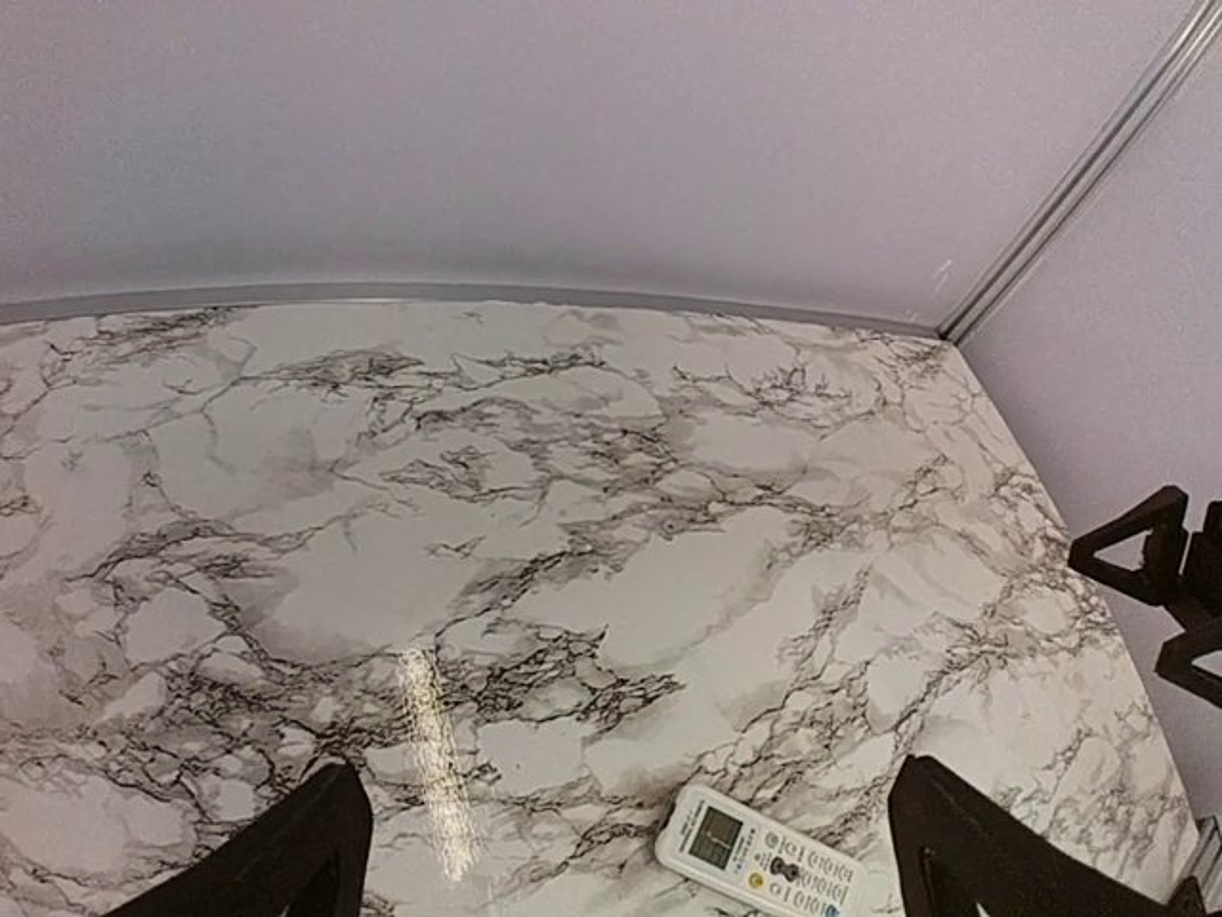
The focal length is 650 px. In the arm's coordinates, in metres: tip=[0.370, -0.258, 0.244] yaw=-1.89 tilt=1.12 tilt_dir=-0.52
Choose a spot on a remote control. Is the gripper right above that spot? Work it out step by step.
Remote control: at (715, 841)
Spot straight below the gripper: (454, 863)
Offset right in the picture ≈ 0.129 m
Offset up in the picture ≈ 0.015 m
Picture right, in the arm's axes = (cos(yaw), sin(yaw)) = (cos(-1.89), sin(-1.89)) = (-0.314, -0.949)
Picture up, in the arm's axes = (-sin(yaw), cos(yaw)) = (0.949, -0.314)
Move = offset right × picture right + offset up × picture up = 0.129 × (-0.314, -0.949) + 0.015 × (0.949, -0.314) = (-0.026, -0.127) m
Target = tip + move = (0.370, -0.258) + (-0.026, -0.127) = (0.344, -0.385) m
Length of the move = √((-0.026)² + (-0.127)²) = 0.130 m
Lined up (within 0.02 m)? 0.130 ≥ 0.02, so no
